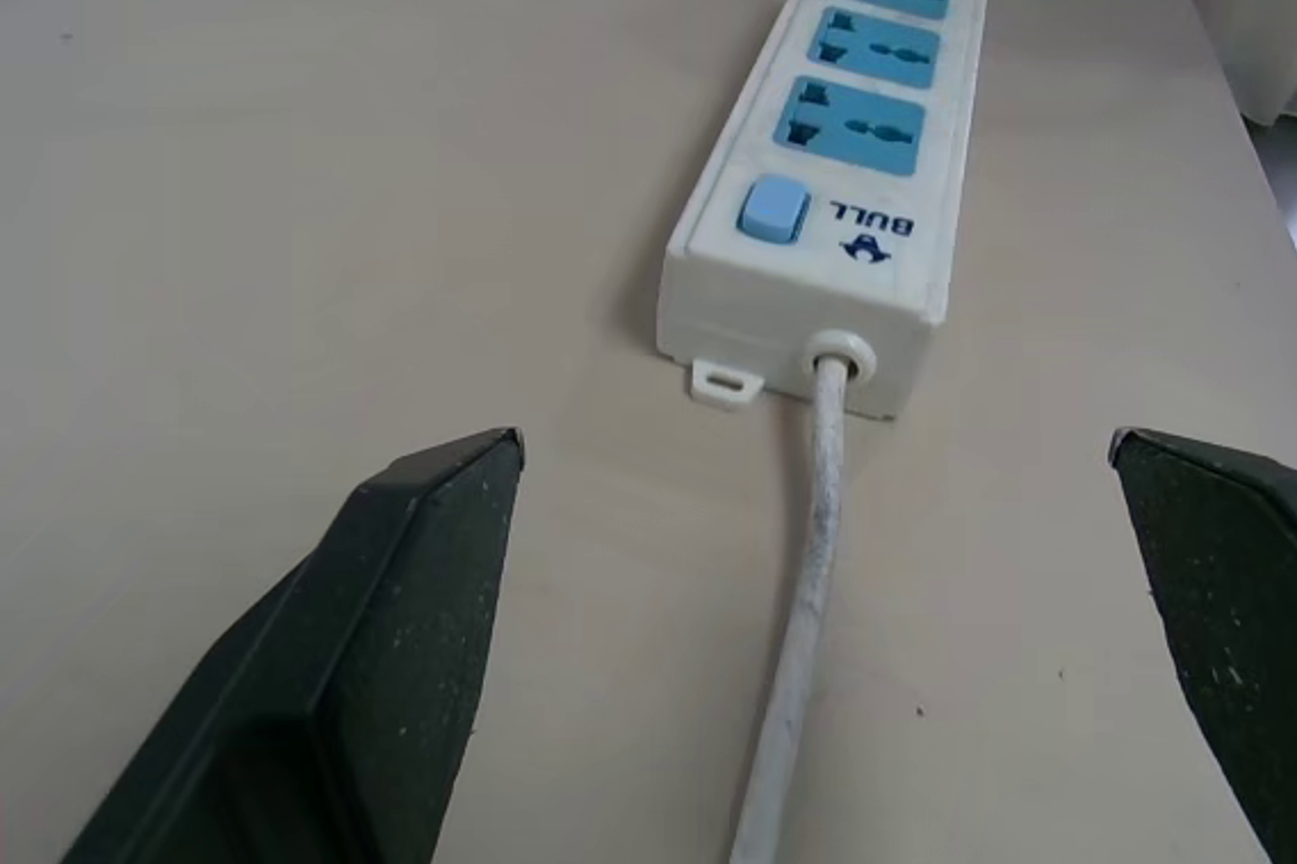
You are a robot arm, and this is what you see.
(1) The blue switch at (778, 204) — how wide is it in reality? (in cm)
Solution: About 1.2 cm.
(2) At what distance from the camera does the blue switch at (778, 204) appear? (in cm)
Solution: About 17.7 cm.
